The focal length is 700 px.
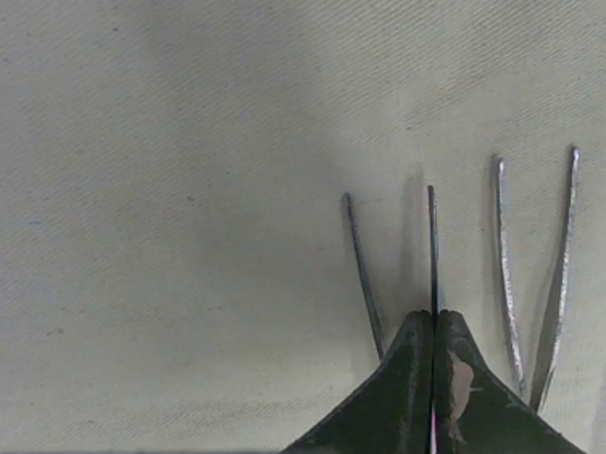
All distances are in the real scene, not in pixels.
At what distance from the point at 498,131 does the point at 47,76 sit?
73 mm

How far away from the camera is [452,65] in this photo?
116mm

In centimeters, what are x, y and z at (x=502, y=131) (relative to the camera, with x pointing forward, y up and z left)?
(12.4, 1.8, -3.7)

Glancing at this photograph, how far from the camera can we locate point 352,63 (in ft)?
0.375

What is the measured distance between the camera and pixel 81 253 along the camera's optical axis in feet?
0.421

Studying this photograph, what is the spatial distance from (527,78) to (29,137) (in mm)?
81

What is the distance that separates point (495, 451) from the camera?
2.93 inches

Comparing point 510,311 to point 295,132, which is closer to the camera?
point 295,132

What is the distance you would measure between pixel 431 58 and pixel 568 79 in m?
0.027

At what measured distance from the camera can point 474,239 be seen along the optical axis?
137 millimetres

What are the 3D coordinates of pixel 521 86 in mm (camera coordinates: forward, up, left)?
(120, 25, -39)

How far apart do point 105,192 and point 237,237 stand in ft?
0.076

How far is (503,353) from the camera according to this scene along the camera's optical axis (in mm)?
157

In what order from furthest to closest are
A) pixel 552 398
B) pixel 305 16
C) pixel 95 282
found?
pixel 552 398 > pixel 95 282 > pixel 305 16

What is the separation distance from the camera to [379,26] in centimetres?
11.1

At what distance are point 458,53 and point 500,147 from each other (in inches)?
0.83

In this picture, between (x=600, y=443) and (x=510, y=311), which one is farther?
(x=600, y=443)

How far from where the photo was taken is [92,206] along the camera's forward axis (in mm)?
123

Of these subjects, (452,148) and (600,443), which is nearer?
(452,148)

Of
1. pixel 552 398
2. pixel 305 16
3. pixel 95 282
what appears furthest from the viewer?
pixel 552 398

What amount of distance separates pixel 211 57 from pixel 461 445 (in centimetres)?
6.9

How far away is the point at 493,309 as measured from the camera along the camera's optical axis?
149 millimetres

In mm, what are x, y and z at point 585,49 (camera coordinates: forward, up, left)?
(117, 32, -50)
